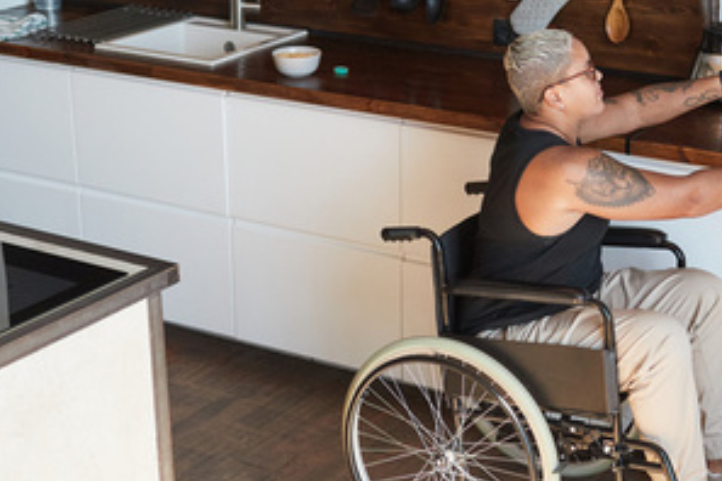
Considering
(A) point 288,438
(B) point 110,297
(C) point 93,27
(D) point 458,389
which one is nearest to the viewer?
(B) point 110,297

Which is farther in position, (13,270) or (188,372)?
(188,372)

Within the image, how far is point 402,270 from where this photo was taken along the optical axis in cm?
404

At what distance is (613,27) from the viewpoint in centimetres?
410

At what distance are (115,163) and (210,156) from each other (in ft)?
1.17

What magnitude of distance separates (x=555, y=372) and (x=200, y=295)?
1.62 m

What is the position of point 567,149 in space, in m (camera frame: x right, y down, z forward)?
(0.42, -0.19, 3.13)

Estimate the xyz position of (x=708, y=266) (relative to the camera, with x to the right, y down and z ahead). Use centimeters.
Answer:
(81, 6, 357)

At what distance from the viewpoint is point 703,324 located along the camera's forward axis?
3.32 meters

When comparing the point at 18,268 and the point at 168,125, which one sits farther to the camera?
the point at 168,125

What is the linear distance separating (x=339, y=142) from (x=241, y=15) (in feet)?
2.71

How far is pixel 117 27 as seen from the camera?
15.5 feet

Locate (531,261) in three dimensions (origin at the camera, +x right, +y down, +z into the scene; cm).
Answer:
(36, 4, 322)

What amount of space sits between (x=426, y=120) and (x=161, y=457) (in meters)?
1.34

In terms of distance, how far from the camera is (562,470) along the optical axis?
3.21 metres

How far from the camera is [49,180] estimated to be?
4668mm

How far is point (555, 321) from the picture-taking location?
3.21 m

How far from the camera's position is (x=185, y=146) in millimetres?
4330

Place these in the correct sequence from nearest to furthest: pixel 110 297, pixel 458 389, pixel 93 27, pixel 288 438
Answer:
pixel 110 297
pixel 458 389
pixel 288 438
pixel 93 27

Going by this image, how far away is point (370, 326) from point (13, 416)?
1.67 meters

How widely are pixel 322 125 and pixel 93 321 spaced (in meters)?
1.51

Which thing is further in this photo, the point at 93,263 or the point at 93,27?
the point at 93,27

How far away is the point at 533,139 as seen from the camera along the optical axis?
3.18 metres
